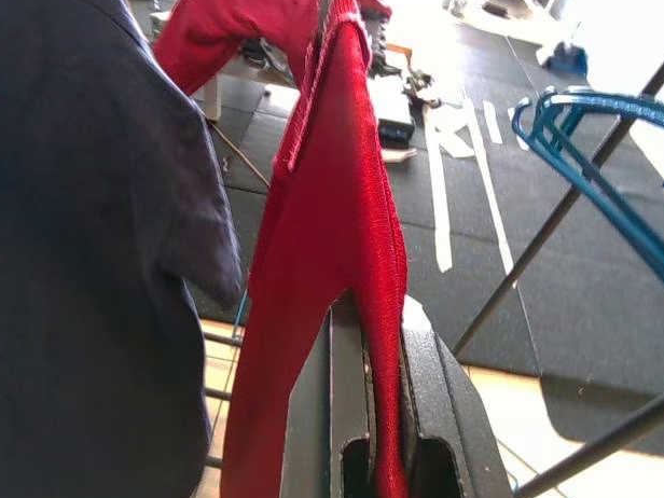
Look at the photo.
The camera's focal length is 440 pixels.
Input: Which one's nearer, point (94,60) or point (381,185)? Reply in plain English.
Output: Point (381,185), it seems.
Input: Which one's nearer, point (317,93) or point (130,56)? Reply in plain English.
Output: Point (317,93), it seems.
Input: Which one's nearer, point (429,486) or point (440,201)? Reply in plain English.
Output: Point (429,486), it seems.
